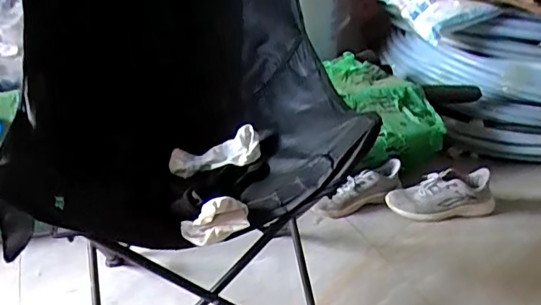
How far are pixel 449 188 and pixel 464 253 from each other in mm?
230

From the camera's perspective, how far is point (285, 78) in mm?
1129

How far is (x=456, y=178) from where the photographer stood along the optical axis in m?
1.47

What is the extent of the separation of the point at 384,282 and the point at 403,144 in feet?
1.81

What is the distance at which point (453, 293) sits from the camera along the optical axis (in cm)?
114.6

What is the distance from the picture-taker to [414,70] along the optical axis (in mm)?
2127

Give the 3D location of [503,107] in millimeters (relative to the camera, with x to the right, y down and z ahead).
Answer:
(832, -160, 1840)

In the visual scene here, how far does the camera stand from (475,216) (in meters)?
1.46

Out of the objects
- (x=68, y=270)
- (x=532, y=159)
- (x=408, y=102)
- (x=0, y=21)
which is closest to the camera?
(x=68, y=270)

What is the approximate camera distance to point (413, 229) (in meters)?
1.40

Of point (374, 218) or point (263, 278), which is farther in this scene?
point (374, 218)

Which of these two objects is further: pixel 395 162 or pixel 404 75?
pixel 404 75

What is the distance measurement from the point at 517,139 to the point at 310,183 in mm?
1355

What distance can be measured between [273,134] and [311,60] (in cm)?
31.8

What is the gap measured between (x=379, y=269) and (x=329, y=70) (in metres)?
0.96

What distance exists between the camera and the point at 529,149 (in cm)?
192.1

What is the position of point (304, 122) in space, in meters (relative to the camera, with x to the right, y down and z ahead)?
(0.068, -0.059, 1.025)

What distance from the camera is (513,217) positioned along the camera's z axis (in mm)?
1489

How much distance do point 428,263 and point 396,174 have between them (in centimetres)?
36.9

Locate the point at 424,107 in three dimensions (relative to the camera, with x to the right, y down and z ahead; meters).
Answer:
(0.505, -0.147, 1.690)

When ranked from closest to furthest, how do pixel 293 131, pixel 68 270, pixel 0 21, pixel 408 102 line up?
pixel 293 131, pixel 68 270, pixel 0 21, pixel 408 102

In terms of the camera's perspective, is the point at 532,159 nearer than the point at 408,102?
No

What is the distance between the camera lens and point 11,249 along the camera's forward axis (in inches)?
29.50
